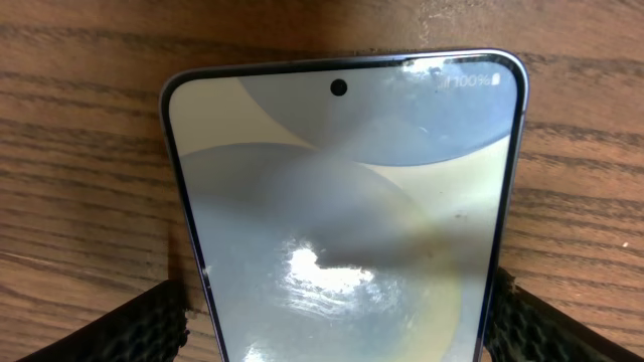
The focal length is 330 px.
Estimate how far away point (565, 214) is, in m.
0.087
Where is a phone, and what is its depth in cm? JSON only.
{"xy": [343, 156], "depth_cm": 7.4}
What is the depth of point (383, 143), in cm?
7.3
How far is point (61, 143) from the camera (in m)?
0.080
